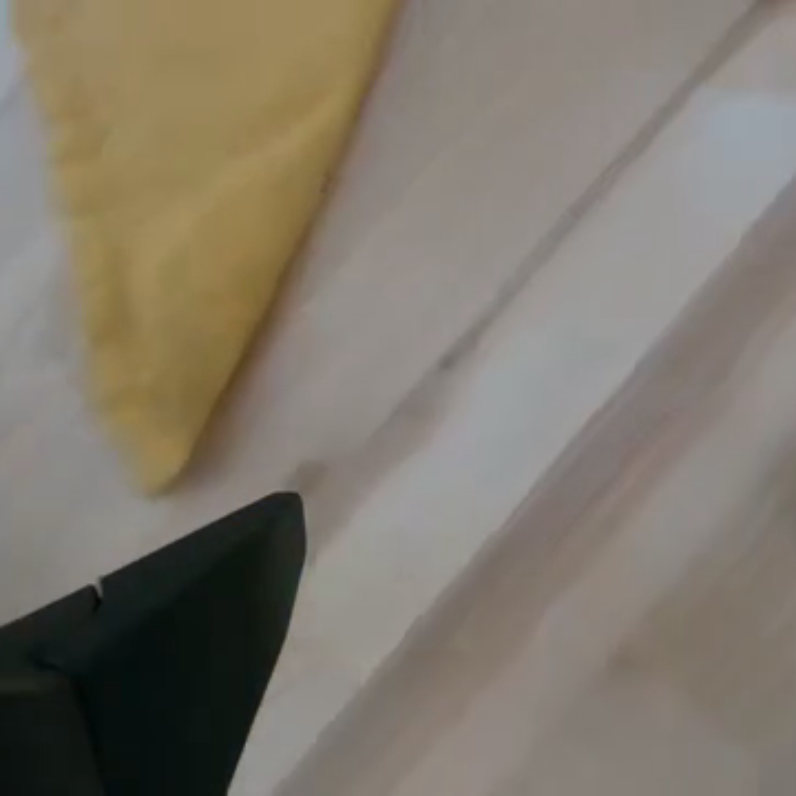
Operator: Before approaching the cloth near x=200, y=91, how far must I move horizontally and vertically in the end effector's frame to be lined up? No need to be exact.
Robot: Left by 11 centimeters, up by 7 centimeters.
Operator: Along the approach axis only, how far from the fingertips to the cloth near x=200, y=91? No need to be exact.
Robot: 16 centimeters.
